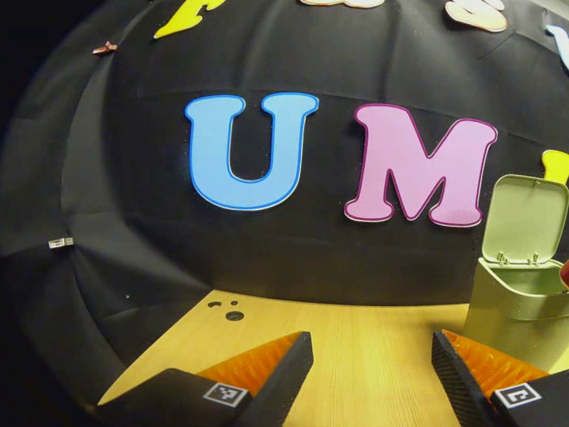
**Question:** Is point (176, 143) more remote from the camera than point (413, 343)?
Options: No | Yes
**Answer:** Yes

**Question:** Work out which of point (333, 364) and point (388, 244) is closer to the camera.
Options: point (388, 244) | point (333, 364)
**Answer:** point (333, 364)

**Question:** Tell me the distance between the camera and point (382, 104).
Options: 41 inches | 20 inches | 10 inches
**Answer:** 20 inches

**Question:** Camera distance of point (231, 126)?
Options: 23 inches | 12 inches
**Answer:** 23 inches

**Question:** How far is point (246, 167) away from point (176, 143)?
Options: 9 inches | 4 inches
**Answer:** 9 inches

**Question:** Checking: how far is point (382, 104) from point (388, 244)?
Options: 15 inches | 9 inches
**Answer:** 15 inches

**Question:** How far does the camera sit from point (246, 167)?
Options: 37 inches | 24 inches
**Answer:** 24 inches

